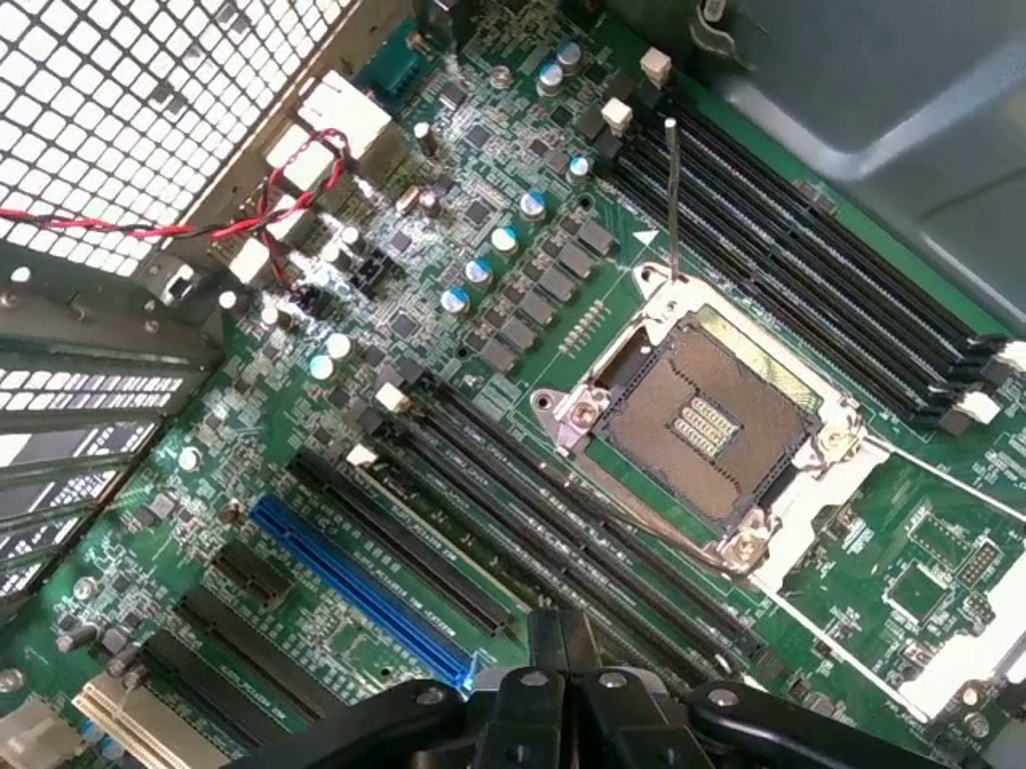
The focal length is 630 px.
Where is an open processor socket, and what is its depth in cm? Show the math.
Location: (706, 420)
Edges: (636, 517), (778, 341)
Span in the image = √((778 − 636)² + (517 − 341)²) = 226 px
True span ≈ 7.7 cm
Distance from the camera = focal length × true span / span in the image = 630 × 7.7 / 226 = 21.5 cm
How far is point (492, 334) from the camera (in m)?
0.217
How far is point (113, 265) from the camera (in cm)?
17.3
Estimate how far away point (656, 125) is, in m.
0.213
